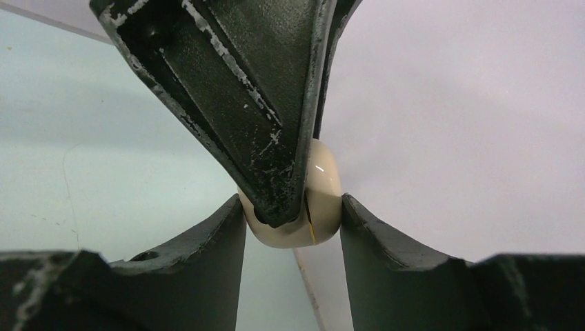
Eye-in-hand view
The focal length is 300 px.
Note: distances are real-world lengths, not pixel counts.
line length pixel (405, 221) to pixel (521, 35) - 13.5 inches
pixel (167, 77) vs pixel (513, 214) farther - pixel (513, 214)
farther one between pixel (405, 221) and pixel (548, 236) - pixel (405, 221)
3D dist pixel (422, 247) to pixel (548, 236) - 18.3 inches
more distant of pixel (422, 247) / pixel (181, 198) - pixel (181, 198)
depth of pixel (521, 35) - 17.6 inches
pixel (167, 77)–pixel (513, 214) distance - 20.1 inches
